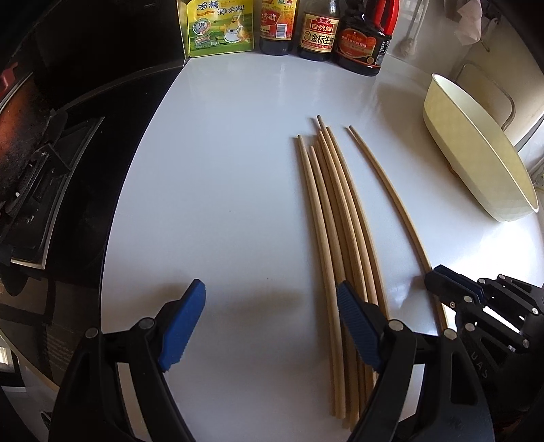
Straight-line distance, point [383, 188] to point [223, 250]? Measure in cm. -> roughly 15.2 cm
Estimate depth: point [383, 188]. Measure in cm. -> roughly 17.4 cm
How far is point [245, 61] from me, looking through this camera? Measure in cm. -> roughly 27.2 cm
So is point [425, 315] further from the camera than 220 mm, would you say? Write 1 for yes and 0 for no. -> 0
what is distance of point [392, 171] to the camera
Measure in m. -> roughly 0.184 m
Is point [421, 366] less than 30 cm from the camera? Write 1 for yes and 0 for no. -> 1
